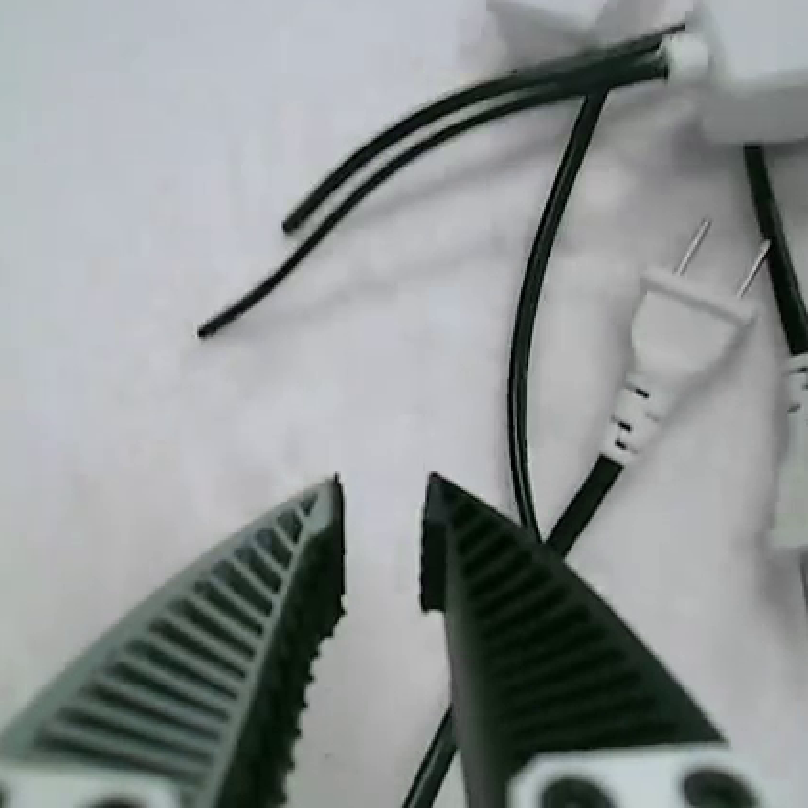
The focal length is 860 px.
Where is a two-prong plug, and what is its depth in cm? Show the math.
Pixel: (707, 330)
Edge pixels: (632, 335), (727, 357)
Apparent size = √((727 - 632)² + (357 - 335)²) = 98 px
Physical size ≈ 2.0 cm
Distance from the camera = focal length · physical size / apparent size = 860 · 2.0 / 98 = 17.6 cm
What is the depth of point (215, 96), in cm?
27.2
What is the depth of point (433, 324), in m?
0.219
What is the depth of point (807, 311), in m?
0.179
